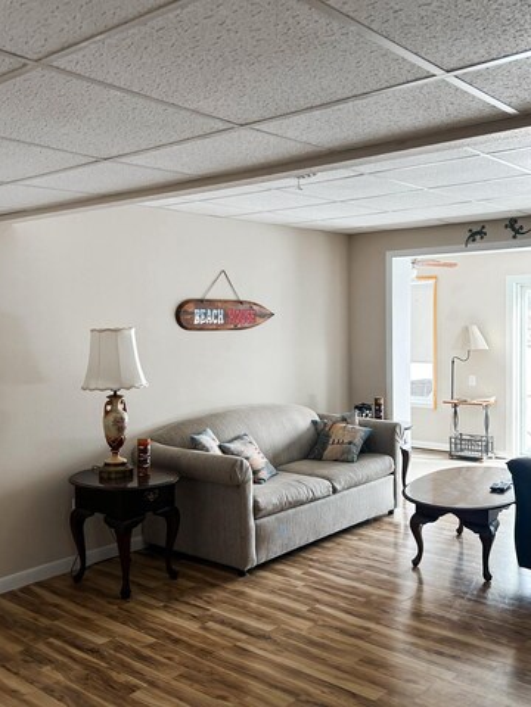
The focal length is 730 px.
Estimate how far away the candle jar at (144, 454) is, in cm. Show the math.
Edges: (144, 437), (143, 476)
Physical size ≈ 23.2 cm
Apparent size = √((144 - 143)² + (476 - 437)²) = 39 px
Distance = focal length × physical size / apparent size = 730 × 23.2 / 39 = 434.3 cm
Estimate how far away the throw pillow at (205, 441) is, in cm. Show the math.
Edges: (190, 442), (220, 442)
Physical size ≈ 19.6 cm
Apparent size = 220 - 190 = 30 px
Distance = focal length × physical size / apparent size = 730 × 19.6 / 30 = 476.9 cm
